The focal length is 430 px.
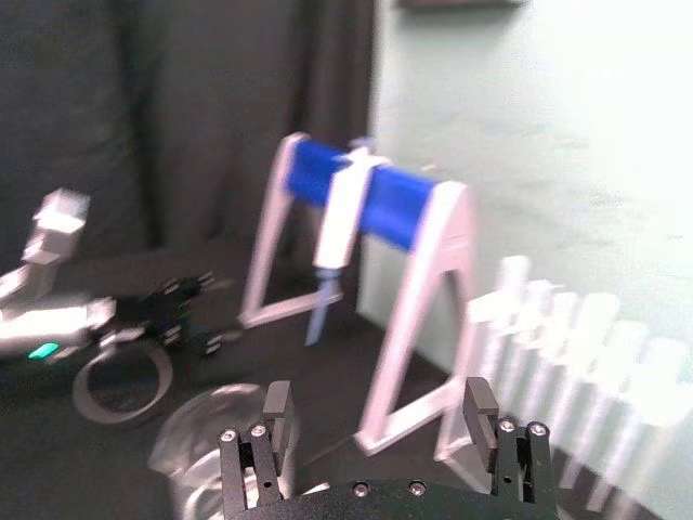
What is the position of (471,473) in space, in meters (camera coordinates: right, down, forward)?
(0.127, 0.216, 0.429)

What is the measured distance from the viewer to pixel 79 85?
673 millimetres

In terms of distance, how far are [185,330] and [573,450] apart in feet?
2.042

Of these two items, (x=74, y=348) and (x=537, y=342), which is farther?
(x=74, y=348)

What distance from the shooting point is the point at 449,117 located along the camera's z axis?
2.664 ft

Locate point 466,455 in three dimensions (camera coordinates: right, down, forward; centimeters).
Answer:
(12.6, 20.4, 44.3)

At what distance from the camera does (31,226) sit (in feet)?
2.370

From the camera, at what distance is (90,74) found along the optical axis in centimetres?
67.5

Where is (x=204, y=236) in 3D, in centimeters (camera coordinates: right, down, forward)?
(-30.7, -5.2, 92.3)

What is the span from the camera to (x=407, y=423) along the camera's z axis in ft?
1.554

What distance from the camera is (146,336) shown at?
1.475 ft

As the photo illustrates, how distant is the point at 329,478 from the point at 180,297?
0.252 meters

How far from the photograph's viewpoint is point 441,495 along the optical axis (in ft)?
0.307

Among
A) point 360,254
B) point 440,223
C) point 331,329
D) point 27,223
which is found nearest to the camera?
point 440,223

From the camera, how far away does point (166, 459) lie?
292 millimetres

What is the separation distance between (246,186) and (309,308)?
35.5cm

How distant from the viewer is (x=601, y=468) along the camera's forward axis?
683 mm

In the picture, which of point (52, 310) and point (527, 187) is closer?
point (52, 310)

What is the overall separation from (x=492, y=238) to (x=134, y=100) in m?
0.689

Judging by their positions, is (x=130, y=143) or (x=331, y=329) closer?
(x=331, y=329)

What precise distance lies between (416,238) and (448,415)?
17.9 centimetres

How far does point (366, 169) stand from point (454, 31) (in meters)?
0.483

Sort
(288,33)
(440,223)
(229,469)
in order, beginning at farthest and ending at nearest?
(288,33), (440,223), (229,469)
